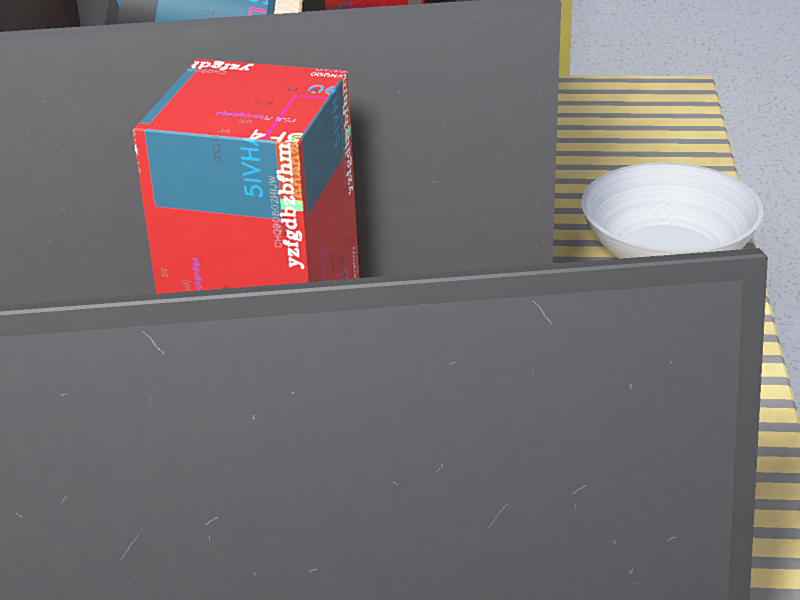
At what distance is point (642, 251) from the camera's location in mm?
864

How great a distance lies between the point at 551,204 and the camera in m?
0.77

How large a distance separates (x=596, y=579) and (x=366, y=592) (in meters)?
0.09

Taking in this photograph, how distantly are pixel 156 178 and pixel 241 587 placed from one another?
0.19 meters

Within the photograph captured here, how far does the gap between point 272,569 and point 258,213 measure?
162 millimetres

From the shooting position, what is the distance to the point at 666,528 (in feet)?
1.82

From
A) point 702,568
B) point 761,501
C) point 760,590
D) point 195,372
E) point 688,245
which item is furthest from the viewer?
point 688,245

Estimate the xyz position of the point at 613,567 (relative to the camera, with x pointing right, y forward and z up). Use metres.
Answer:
(0.084, 0.560, -0.105)

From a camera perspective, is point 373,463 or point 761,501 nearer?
point 373,463

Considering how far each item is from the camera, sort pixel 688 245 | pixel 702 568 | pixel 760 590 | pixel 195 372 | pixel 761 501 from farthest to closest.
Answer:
pixel 688 245 > pixel 761 501 > pixel 760 590 > pixel 702 568 > pixel 195 372

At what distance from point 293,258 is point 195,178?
55mm

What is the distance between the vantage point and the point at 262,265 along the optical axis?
64.1cm

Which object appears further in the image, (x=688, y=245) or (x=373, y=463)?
(x=688, y=245)

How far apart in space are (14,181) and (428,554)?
314 mm

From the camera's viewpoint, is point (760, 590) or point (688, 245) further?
point (688, 245)

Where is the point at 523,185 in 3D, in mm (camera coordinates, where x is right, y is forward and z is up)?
(65, 758, 61)

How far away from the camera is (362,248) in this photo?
2.523 ft

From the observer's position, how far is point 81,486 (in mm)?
527

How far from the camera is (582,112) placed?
43.18 inches

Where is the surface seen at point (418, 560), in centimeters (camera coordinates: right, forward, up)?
(0.7, 55.1, -10.0)

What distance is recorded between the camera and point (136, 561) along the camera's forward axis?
0.54 m

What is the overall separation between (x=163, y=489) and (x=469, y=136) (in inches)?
11.31

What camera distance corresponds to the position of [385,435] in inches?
20.86
